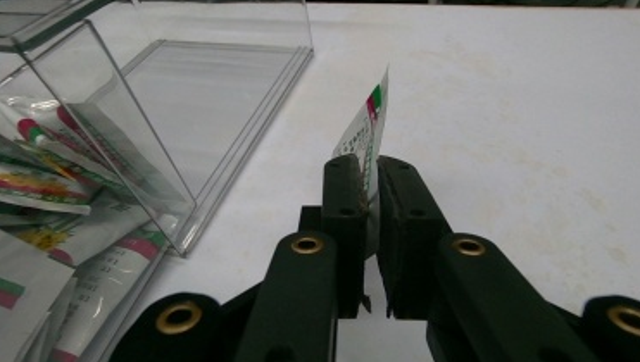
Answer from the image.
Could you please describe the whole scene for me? A black two-fingered gripper holds a thin, mostly white packet upright over a white tabletop. On the left is a clear plastic container, with a pile of white packets with green, pink and yellow printing inside it. The rest of the table in view is mostly empty, with a few faint stains.
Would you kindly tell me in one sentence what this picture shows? A black gripper pinches a thin printed packet above a white table, beside a clear container holding more packets.
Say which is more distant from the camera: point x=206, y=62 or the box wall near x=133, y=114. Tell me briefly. Probably point x=206, y=62.
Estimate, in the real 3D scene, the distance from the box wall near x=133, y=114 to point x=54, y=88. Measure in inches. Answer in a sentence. I get 1.3 inches.
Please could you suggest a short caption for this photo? Robot gripper holding a small packet
